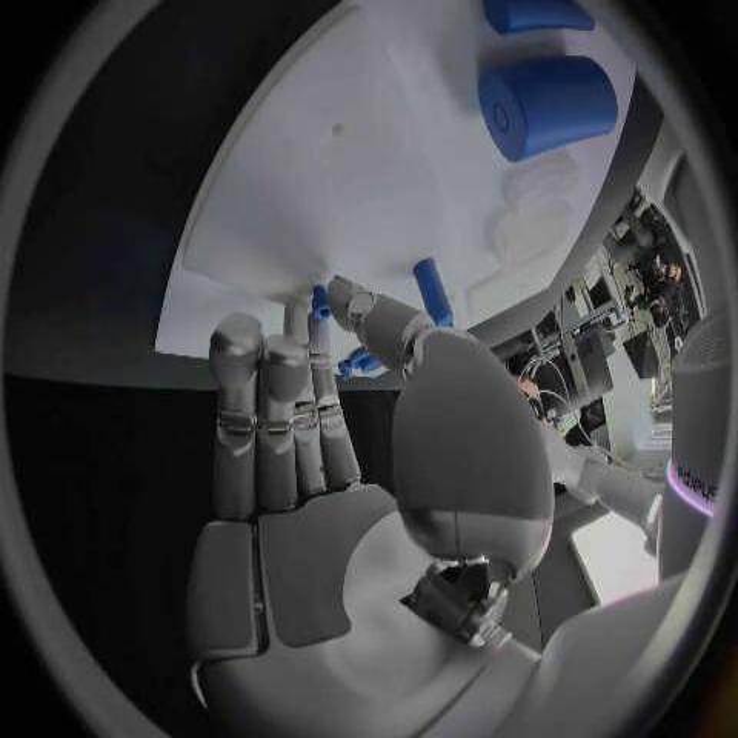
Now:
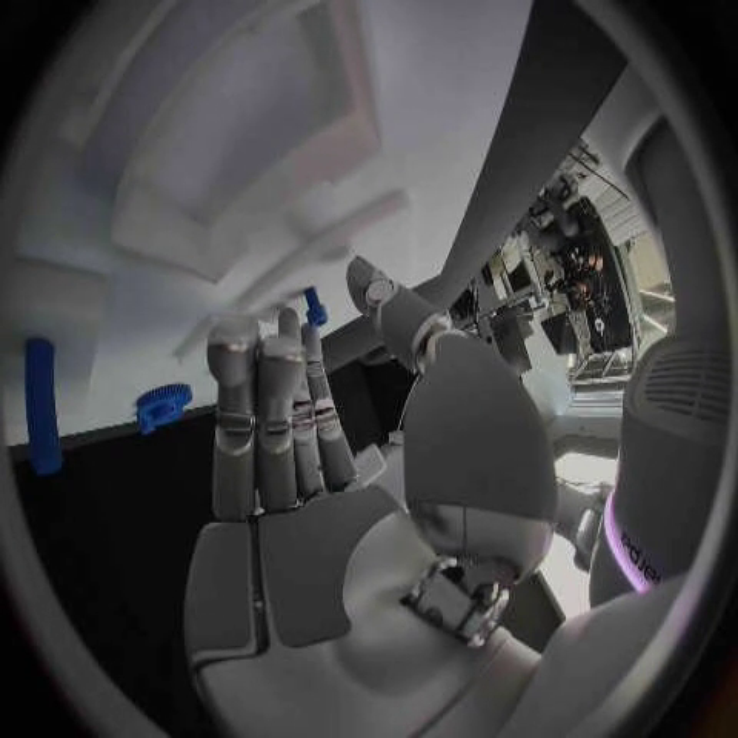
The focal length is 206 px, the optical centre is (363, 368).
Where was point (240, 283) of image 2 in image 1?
[479, 280]
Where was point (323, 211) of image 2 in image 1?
[524, 254]
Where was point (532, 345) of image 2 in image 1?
[615, 364]
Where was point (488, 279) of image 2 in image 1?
[570, 296]
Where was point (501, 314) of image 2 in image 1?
[584, 331]
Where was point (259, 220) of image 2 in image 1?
[507, 254]
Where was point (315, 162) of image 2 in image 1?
[532, 238]
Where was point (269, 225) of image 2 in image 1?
[508, 257]
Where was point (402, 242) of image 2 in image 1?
[540, 269]
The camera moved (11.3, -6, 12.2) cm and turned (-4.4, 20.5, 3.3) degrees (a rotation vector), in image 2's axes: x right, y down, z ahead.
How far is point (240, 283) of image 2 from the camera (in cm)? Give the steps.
In image 1: (479, 280)
Lens distortion: too large to triangulate
Depth ≈ 9.8 cm
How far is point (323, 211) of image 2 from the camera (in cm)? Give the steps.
In image 1: (524, 254)
Lens distortion: too large to triangulate
Depth ≈ 8.2 cm
